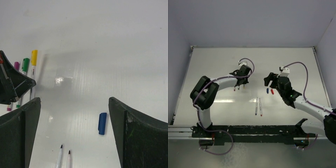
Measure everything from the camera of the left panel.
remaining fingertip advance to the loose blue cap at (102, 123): 0.025 metres.
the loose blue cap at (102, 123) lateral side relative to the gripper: Right.
